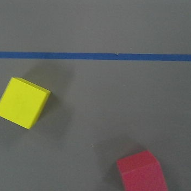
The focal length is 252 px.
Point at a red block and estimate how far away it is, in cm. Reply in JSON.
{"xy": [141, 175], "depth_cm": 32.2}
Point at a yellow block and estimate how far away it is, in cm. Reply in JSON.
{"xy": [21, 103], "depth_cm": 31.7}
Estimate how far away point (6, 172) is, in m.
0.36
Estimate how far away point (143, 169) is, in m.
0.32
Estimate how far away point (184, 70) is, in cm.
37.5
